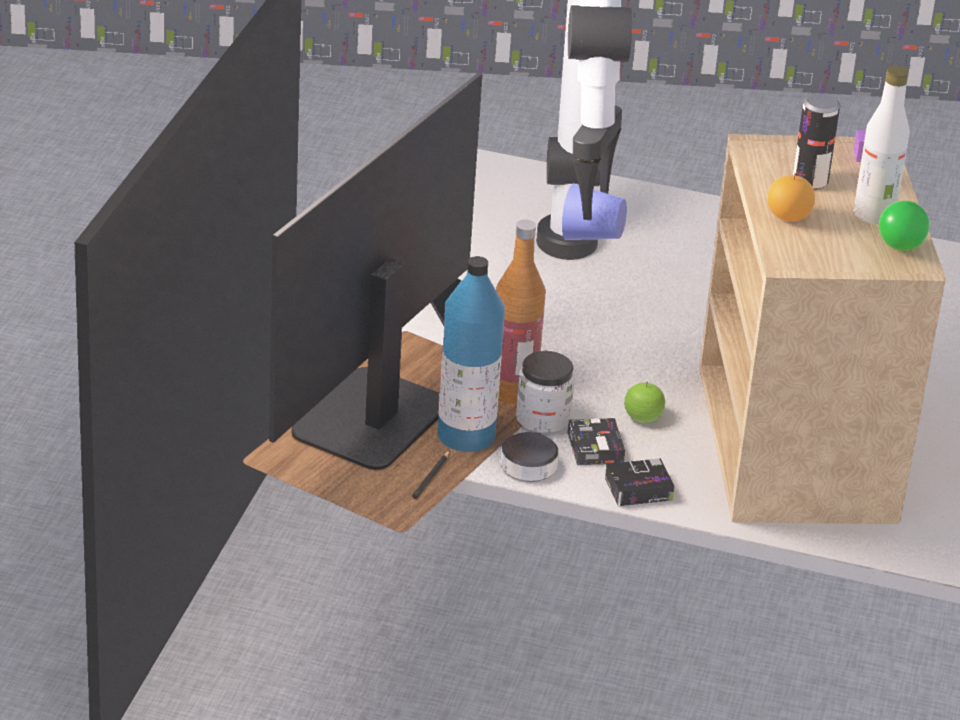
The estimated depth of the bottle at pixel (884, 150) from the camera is 3.78 metres.
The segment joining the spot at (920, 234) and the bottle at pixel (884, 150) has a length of 0.13 metres.
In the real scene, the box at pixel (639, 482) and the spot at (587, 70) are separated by 0.61 metres, point to point.
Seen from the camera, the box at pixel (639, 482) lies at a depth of 3.97 metres.
